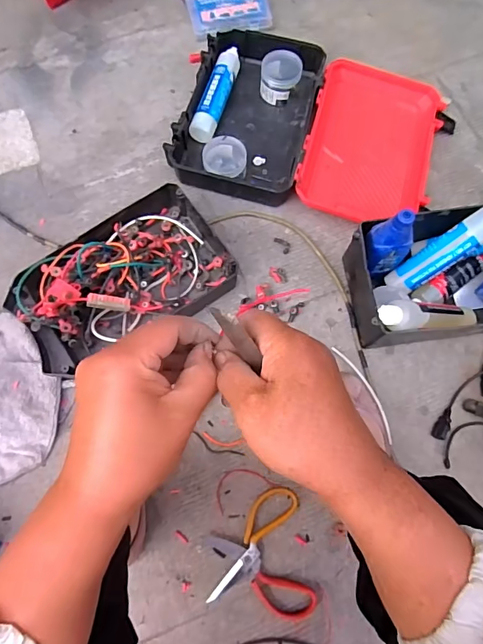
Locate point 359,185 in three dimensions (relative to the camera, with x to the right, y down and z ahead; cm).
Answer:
(23.7, -27.4, 86.8)

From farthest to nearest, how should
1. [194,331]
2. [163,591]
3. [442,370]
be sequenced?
[442,370] → [163,591] → [194,331]

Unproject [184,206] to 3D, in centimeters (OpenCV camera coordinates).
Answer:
(-10.7, -21.4, 80.2)

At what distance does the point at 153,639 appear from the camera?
64.8 centimetres

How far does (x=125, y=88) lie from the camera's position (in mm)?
950

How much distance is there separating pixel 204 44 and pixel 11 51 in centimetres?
43.9

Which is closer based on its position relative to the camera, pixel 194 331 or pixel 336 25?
pixel 194 331

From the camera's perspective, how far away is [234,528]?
0.69m

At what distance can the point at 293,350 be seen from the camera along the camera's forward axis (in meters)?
0.25

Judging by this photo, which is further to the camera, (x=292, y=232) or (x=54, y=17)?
(x=54, y=17)

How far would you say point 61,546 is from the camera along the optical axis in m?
0.22

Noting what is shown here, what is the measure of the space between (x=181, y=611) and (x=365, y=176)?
33.48 inches

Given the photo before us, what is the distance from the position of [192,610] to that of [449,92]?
112.9 cm

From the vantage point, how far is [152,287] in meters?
0.79

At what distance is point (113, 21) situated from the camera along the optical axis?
100.9 cm

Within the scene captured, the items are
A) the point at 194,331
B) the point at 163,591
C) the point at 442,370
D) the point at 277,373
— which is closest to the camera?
the point at 277,373

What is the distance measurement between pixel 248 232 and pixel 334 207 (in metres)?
0.17

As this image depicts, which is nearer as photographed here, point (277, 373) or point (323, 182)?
point (277, 373)

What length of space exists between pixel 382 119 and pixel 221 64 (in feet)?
1.18

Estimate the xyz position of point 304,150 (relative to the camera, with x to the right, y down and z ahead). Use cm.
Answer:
(12.0, -32.9, 82.8)

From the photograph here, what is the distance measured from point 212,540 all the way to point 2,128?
91.0cm

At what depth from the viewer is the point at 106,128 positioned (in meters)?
0.91

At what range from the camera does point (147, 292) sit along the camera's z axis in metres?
0.76
